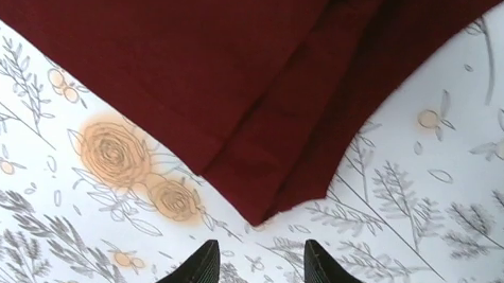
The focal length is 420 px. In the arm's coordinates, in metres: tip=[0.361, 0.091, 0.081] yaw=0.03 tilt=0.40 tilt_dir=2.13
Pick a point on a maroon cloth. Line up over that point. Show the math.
Maroon cloth: at (232, 47)
Where the gripper would land: (290, 168)
Offset right in the picture ≈ -0.026 m
Offset up in the picture ≈ 0.057 m
Picture right, in the arm's axes = (cos(yaw), sin(yaw)) = (cos(0.03), sin(0.03)) = (1.000, 0.030)
Picture up, in the arm's axes = (-sin(yaw), cos(yaw)) = (-0.030, 1.000)
Move = offset right · picture right + offset up · picture up = -0.026 · (1.000, 0.030) + 0.057 · (-0.030, 1.000) = (-0.028, 0.056) m
Target = tip + move = (0.361, 0.091) + (-0.028, 0.056) = (0.333, 0.147) m
Distance to move = √((-0.028)² + 0.056²) = 0.063 m
Lined up before the move (within 0.02 m)? 0.063 ≥ 0.02, so no
